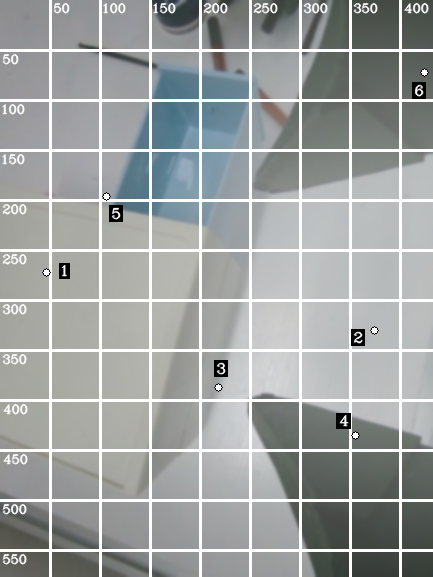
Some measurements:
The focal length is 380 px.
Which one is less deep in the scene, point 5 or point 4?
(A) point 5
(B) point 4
B
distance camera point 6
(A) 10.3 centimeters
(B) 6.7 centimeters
B
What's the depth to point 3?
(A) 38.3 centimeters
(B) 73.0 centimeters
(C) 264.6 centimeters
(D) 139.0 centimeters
A
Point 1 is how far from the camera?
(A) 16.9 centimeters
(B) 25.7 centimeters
B
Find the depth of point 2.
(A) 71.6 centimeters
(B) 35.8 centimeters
B
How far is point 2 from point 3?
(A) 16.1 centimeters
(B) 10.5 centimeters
A
